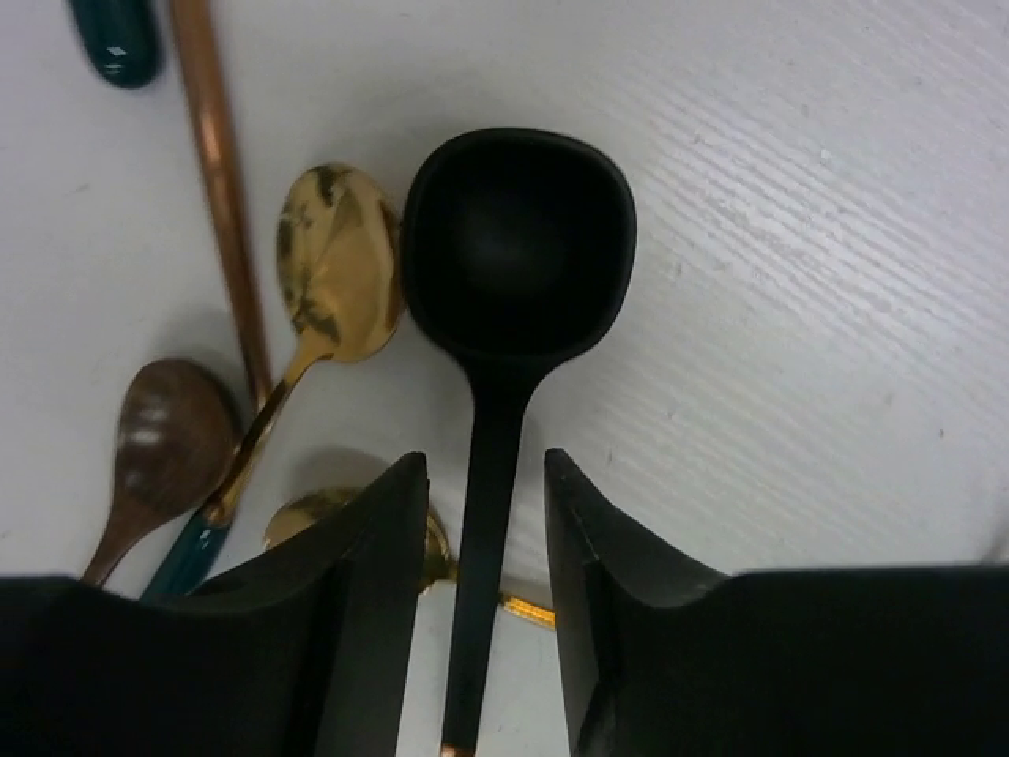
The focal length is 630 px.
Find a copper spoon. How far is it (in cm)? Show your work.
Position in the image: (177, 437)
Edge pixels: (116, 467), (214, 489)
Size in pixels = sqrt((214 - 116)^2 + (489 - 467)^2) = 100 px
Physical size ≈ 2.4 cm
Distance from the camera = focal length * physical size / size in pixels = 630 * 2.4 / 100 = 15.1 cm
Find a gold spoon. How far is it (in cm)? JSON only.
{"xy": [338, 229], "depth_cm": 12.7}
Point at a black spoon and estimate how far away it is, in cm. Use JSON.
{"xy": [516, 248], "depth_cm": 12.6}
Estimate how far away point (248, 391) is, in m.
0.161
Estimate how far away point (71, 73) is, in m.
0.141
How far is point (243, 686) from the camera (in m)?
0.051
